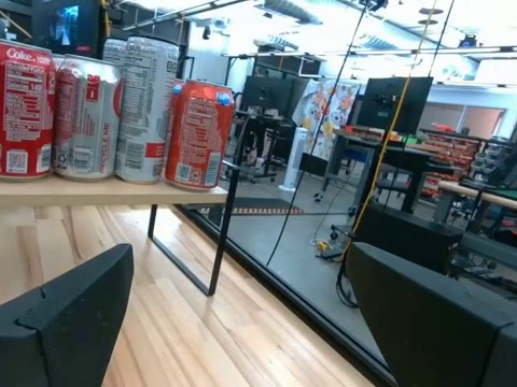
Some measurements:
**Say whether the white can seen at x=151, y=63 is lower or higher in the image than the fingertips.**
Higher.

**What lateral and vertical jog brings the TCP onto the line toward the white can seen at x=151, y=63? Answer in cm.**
Left 7.4 cm; up 5.7 cm.

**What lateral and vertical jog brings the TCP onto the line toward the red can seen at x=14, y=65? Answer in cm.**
Left 18.1 cm; up 5.6 cm.

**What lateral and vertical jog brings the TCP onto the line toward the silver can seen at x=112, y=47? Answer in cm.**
Left 12.3 cm; up 7.4 cm.

